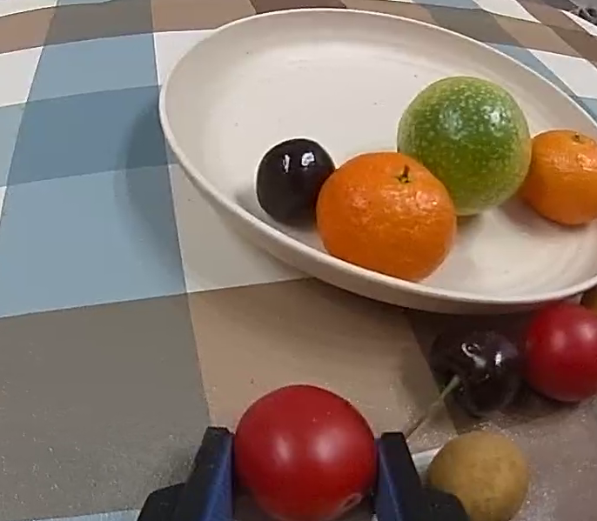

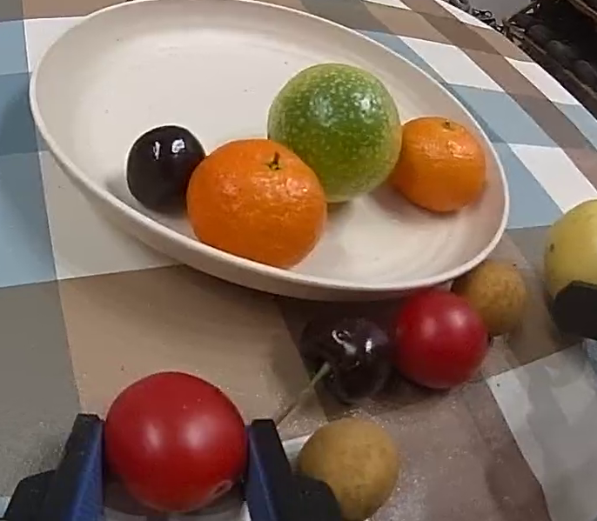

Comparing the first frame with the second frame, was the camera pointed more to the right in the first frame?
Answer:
No.
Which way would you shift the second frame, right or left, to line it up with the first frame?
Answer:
Right.
